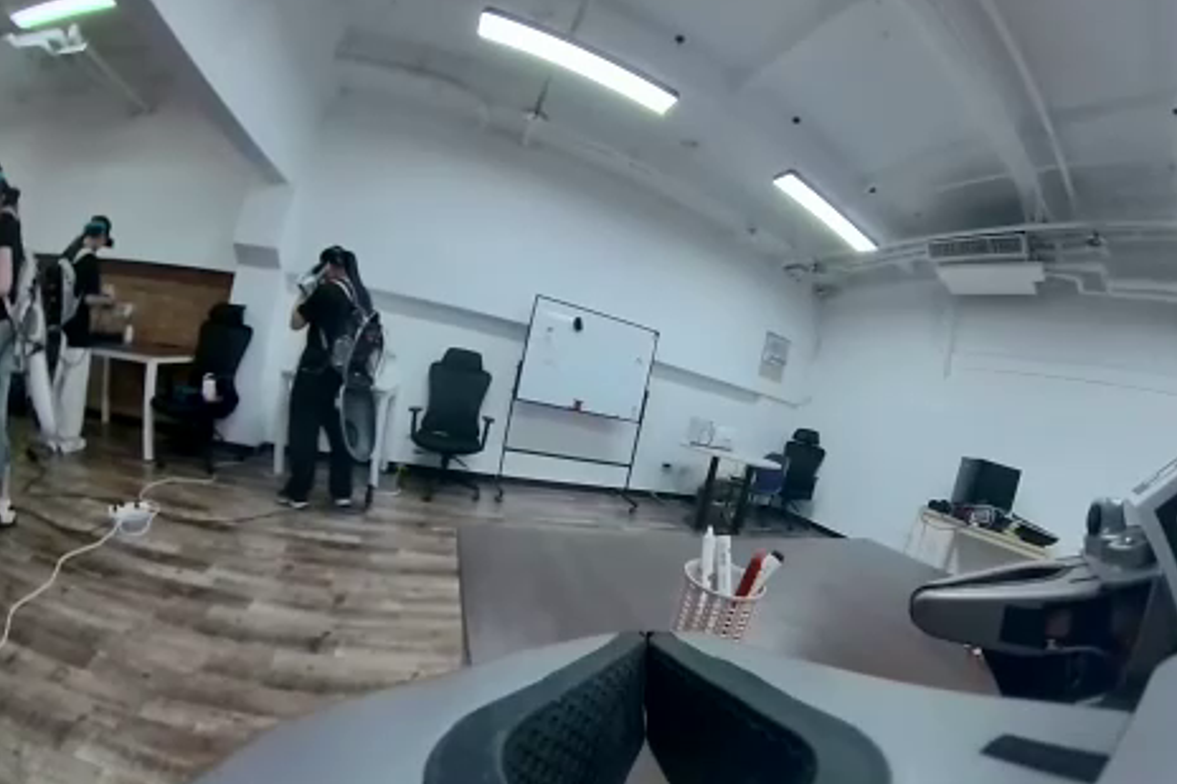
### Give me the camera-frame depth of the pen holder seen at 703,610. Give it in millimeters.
It's 347 mm away.

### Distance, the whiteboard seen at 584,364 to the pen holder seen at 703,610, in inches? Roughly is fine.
Just about 126 in.

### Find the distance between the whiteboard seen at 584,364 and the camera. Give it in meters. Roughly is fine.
That's 3.37 m.

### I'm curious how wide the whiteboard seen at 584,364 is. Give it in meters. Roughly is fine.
roughly 1.15 m

